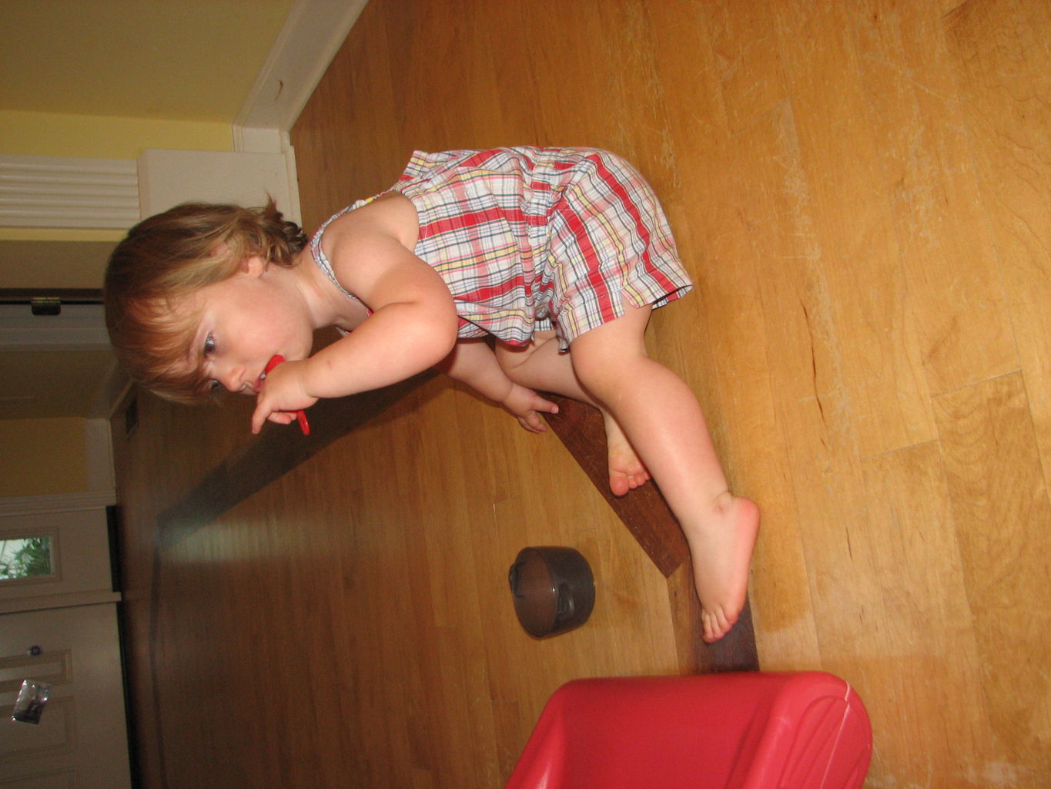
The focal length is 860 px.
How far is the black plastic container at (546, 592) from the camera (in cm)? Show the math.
Edge pixels: (550, 546), (550, 637)
Physical size ≈ 14.0 cm
Size in the image = 637 − 546 = 91 px
Depth = focal length × physical size ÷ size in the image = 860 × 14.0 ÷ 91 = 132.3 cm
